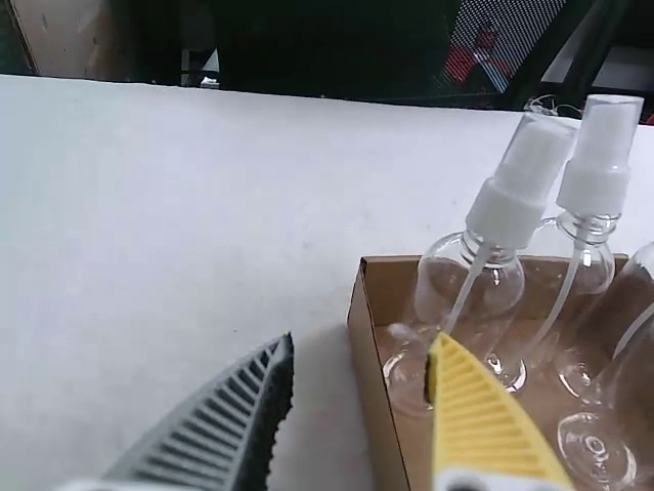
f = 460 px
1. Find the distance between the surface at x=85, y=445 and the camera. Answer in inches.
I'd estimate 8.4 inches.
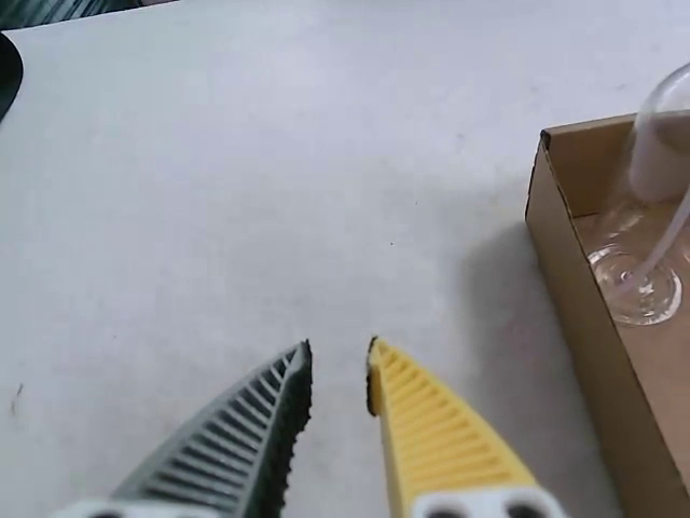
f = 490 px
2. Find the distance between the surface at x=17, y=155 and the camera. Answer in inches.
I'd estimate 12.9 inches.
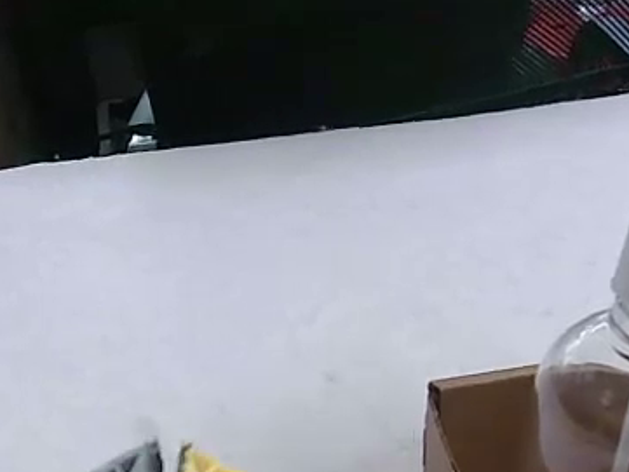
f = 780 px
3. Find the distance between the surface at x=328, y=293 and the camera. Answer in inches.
I'd estimate 13.8 inches.
